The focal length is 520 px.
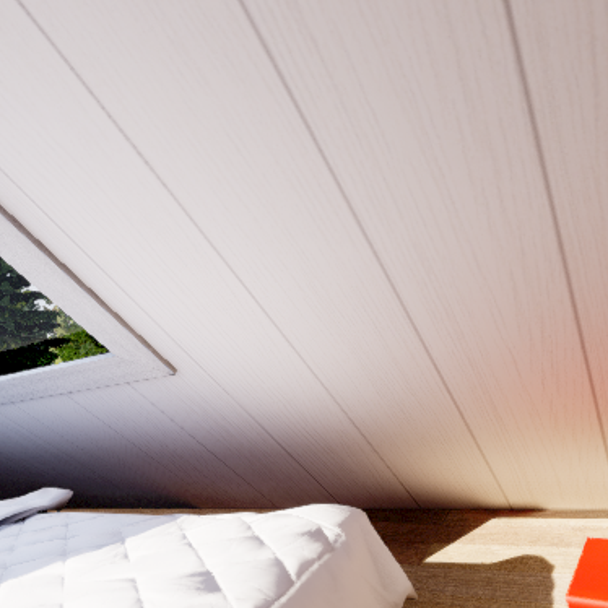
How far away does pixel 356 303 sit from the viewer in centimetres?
88

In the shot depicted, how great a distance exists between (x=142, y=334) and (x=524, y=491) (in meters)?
0.98

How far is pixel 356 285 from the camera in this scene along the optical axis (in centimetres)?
85

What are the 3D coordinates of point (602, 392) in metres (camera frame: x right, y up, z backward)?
(0.52, -0.16, -0.95)

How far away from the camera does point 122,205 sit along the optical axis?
80cm

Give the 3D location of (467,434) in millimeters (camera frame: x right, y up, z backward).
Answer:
(347, -282, -1136)

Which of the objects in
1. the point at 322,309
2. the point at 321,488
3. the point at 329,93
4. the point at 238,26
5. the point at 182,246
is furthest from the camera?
the point at 321,488

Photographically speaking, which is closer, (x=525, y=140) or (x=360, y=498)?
(x=525, y=140)

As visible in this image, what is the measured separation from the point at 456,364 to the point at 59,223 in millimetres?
734

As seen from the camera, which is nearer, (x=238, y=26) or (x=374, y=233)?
(x=238, y=26)

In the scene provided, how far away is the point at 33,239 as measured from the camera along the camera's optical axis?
0.88 metres

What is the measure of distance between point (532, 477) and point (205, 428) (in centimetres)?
79

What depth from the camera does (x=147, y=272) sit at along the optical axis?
0.90 meters

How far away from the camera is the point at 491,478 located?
4.16 ft

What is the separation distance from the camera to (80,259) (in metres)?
0.91

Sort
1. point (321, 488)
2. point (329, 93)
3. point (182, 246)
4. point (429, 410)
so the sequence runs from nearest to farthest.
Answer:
point (329, 93) → point (182, 246) → point (429, 410) → point (321, 488)

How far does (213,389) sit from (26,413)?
0.69 meters

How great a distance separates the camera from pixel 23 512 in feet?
3.70

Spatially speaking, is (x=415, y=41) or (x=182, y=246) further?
(x=182, y=246)

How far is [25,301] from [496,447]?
140 ft

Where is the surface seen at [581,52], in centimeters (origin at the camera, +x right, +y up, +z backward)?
(27, 25, -55)

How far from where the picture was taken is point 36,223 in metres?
0.86

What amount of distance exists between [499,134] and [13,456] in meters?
1.86
